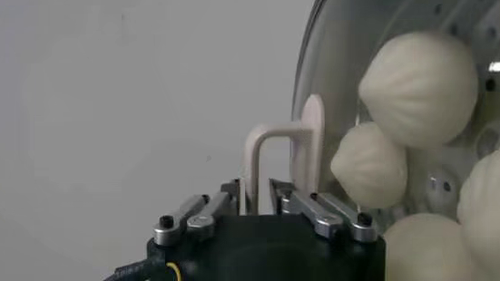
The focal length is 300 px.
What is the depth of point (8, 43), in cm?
46.2
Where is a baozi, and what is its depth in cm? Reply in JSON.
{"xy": [417, 86], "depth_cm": 17.9}
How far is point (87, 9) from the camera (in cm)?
46.4
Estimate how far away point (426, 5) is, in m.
0.210
